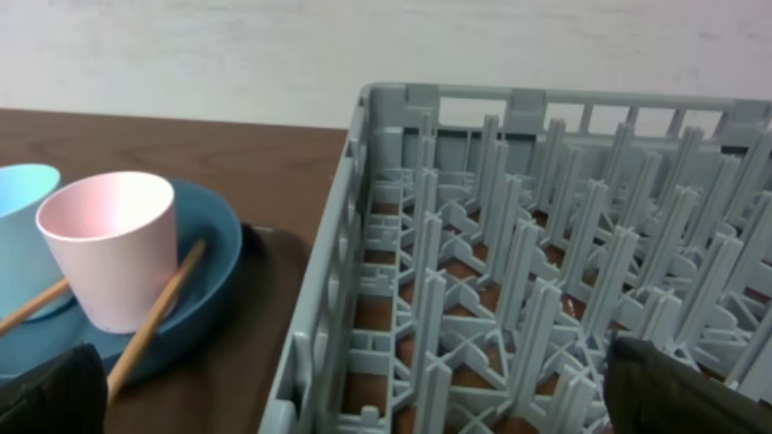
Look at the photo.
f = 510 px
How far is the cup seen at (107,217) laterally from where the fingertips are in centimetres?
15 cm to the left.
Along the gripper's pointing direction, how far is the fingertip plane from the cup seen at (107,217) in centimetres?
Roughly 22 cm.
